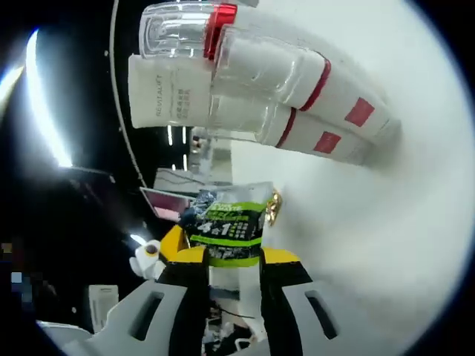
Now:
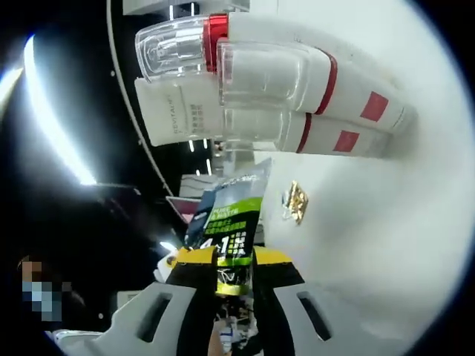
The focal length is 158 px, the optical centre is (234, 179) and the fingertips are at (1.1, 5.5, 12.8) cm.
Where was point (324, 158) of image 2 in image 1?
[304, 158]
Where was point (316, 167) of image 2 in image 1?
[294, 167]
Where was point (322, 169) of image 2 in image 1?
[300, 170]
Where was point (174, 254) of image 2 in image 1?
[145, 247]
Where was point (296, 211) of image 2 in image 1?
[269, 212]
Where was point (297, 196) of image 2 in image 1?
[271, 198]
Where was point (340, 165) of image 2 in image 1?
[318, 167]
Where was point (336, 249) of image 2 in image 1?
[309, 253]
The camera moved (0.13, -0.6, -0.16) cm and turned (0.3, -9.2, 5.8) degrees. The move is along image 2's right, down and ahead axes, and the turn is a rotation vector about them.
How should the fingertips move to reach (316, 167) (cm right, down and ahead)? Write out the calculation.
Match in image 1: (294, 167)
Lens distortion: small
Without the rotation = (294, 167) rotated by (-0.3, 9.2, -5.8) degrees = (323, 159)
Parallax in y = 159 − 167 = -8 px, too small to triangulate
Depth ≈ 19.8 cm
Right of the camera ≈ 11.4 cm
Down from the camera ≈ -1.6 cm
Offset = (right, down, depth) − fingertips = (11.4, -1.6, 19.8) − (1.1, 5.5, 12.8) = (10.3, -7.1, 7.0) cm
Between the fingers? no
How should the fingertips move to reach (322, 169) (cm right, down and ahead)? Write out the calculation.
Match in image 1: (300, 170)
Lens distortion: too large to triangulate
Depth ≈ 18.3 cm
Right of the camera ≈ 11.4 cm
Down from the camera ≈ -1.3 cm
Offset = (right, down, depth) − fingertips = (11.4, -1.3, 18.3) − (1.1, 5.5, 12.8) = (10.3, -6.8, 5.5) cm
Between the fingers? no
